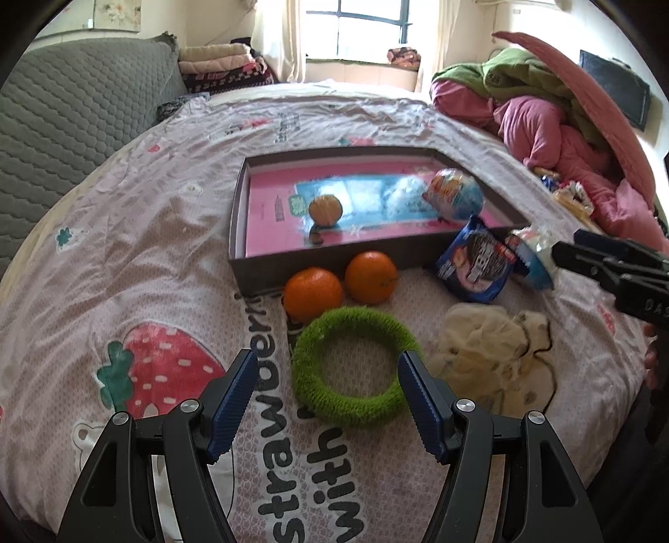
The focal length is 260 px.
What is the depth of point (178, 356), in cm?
14.2
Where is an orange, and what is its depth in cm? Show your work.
Pixel: (314, 291)
Endpoints: (284, 307), (338, 279)
Span in the image = sqrt((338 - 284)^2 + (307 - 279)^2) = 61 px
Physical span ≈ 4.0 cm
Distance = focal length * physical span / span in the image = 260 * 4.0 / 61 = 17.0 cm
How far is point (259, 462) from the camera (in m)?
0.114
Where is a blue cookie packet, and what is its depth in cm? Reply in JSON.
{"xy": [475, 268], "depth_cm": 17.5}
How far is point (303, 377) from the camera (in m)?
0.134
